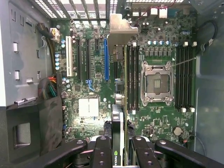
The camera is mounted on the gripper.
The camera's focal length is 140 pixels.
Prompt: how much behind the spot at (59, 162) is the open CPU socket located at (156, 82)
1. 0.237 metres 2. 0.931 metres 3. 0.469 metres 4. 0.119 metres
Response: 1. 0.237 metres

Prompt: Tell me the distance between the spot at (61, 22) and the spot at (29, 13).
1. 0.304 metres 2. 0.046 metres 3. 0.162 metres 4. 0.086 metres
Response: 4. 0.086 metres

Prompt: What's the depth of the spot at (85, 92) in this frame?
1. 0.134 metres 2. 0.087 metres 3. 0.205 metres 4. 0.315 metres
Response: 4. 0.315 metres

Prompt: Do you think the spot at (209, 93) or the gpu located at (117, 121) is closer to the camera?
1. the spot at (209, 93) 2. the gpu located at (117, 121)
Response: 2. the gpu located at (117, 121)

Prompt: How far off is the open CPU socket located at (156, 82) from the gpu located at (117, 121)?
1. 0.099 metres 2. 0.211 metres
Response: 2. 0.211 metres

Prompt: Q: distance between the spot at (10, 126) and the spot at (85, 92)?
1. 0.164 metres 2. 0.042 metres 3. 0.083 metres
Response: 1. 0.164 metres

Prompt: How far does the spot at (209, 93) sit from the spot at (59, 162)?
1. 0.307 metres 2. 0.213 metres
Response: 1. 0.307 metres

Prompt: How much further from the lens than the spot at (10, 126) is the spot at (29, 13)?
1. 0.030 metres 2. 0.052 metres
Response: 2. 0.052 metres

